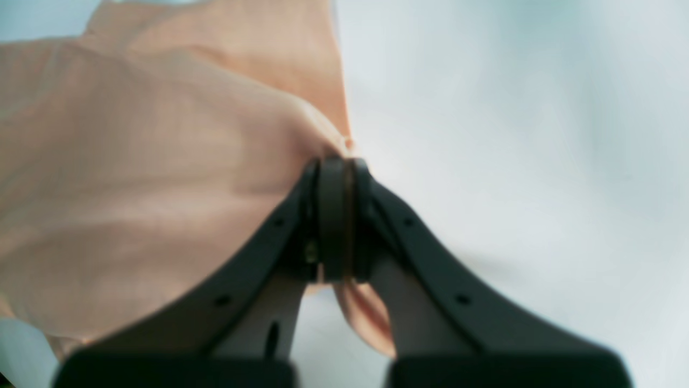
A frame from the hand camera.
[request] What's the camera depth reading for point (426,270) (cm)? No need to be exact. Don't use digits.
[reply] seven centimetres
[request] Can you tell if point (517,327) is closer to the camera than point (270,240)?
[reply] yep
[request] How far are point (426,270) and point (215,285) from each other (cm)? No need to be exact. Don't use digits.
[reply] five centimetres
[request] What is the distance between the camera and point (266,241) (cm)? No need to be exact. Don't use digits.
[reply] eight centimetres
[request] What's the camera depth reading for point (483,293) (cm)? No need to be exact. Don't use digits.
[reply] six centimetres
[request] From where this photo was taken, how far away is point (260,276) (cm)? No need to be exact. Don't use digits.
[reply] six centimetres
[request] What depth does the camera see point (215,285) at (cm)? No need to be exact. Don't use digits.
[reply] six centimetres
